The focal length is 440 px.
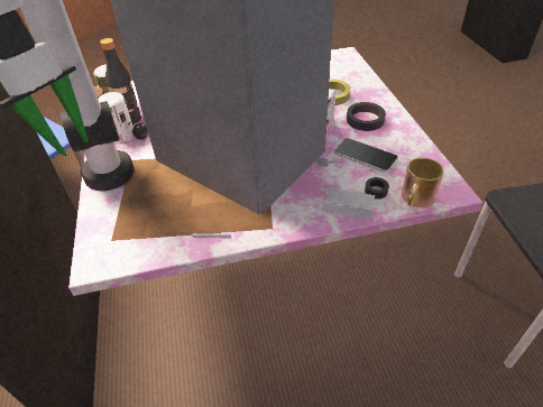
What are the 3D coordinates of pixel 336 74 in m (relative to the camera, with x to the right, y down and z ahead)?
(0.199, -0.401, 1.353)

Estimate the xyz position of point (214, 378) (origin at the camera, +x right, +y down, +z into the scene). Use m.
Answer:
(-0.202, 0.616, 1.566)

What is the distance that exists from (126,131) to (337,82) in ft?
2.01

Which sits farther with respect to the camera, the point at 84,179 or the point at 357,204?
the point at 84,179

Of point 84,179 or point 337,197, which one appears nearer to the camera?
point 337,197

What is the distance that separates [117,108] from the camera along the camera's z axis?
1.07 m

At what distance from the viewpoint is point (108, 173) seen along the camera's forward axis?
3.317 feet

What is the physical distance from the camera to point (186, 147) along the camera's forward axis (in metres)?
0.96

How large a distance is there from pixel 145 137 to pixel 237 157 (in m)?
0.39

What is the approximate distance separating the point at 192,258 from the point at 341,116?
0.59m

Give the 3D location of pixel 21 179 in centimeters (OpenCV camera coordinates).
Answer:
(-72.4, -6.9, 125.4)

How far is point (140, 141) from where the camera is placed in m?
1.15

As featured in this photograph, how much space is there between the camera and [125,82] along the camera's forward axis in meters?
1.12

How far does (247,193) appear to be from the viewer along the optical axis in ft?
3.04

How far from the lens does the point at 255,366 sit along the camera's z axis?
159.3cm

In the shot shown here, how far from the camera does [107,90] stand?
3.913 feet

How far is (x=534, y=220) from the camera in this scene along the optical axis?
1.42 meters

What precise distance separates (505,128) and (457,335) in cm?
141.2

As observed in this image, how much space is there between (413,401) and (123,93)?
1.33 metres

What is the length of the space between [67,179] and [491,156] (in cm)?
226.7
